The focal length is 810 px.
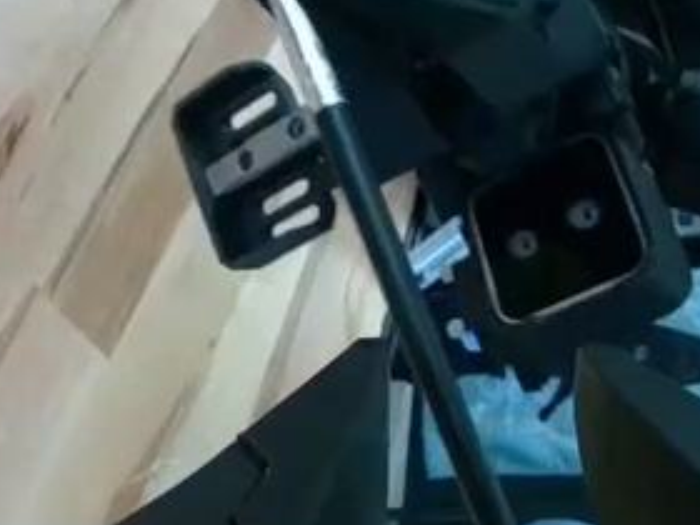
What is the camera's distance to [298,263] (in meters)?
0.451

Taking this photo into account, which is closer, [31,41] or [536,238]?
[536,238]

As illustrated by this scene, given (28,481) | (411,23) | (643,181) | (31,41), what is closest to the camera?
(411,23)

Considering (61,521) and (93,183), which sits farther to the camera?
(93,183)

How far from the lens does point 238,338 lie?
390mm

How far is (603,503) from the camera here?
0.089 m

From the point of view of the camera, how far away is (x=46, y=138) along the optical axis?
0.300m

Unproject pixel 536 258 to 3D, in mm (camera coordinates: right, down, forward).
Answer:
(50, -1, 213)

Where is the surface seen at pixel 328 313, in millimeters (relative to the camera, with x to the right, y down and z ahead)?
(-11, 29, 472)

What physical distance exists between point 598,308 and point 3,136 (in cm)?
20.7

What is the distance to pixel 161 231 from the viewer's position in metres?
0.350

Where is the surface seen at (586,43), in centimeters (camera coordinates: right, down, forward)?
(5.2, -4.8, 17.4)

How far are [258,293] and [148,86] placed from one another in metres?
0.115

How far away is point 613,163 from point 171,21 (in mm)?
244

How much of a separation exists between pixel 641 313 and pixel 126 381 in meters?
0.202

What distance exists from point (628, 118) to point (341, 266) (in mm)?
298

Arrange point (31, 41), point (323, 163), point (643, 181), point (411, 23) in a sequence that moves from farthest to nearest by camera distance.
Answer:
point (31, 41)
point (323, 163)
point (643, 181)
point (411, 23)

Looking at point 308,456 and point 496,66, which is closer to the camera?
point 308,456

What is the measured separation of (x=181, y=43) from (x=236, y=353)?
0.147 meters

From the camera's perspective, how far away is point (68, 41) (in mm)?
317

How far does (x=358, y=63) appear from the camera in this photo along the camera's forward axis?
17.6 cm

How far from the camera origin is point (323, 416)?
0.080 m

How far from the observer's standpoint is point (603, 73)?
19.5cm
